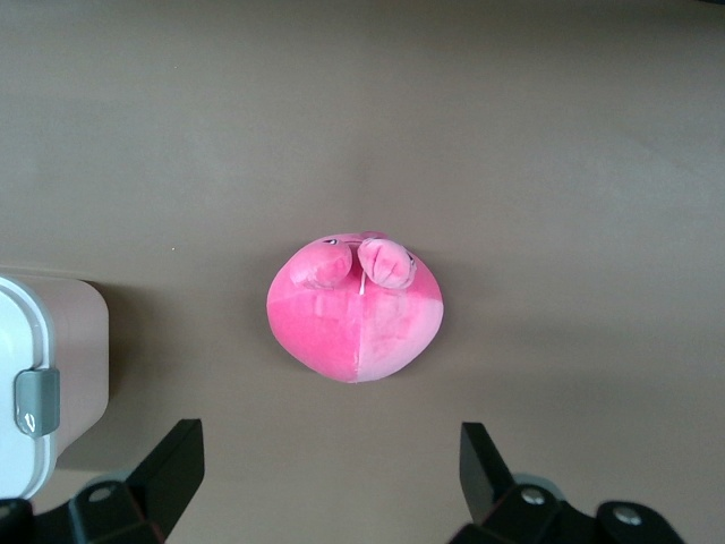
is the camera less than 90 centimetres away from the spot at [616, 422]
=> Yep.
What's the camera's distance to the spot at [392, 461]? Use centimetres. Leave out the unit.
=> 56.7
Where along the depth axis is the spot at [177, 73], counting from the camera? Use centimetres. Leave out the unit.
=> 52.9
How far off is the spot at [579, 138] from whoever took this picture? Use centimetres. Leave out the unit.
=> 51.8
Along the viewing direction, how far away is the spot at [534, 477]? Use centimetres. Leave out the unit.
=> 55.6
What's the camera's distance to the spot at [659, 356]? Use centimetres. Leave out the unit.
=> 54.0
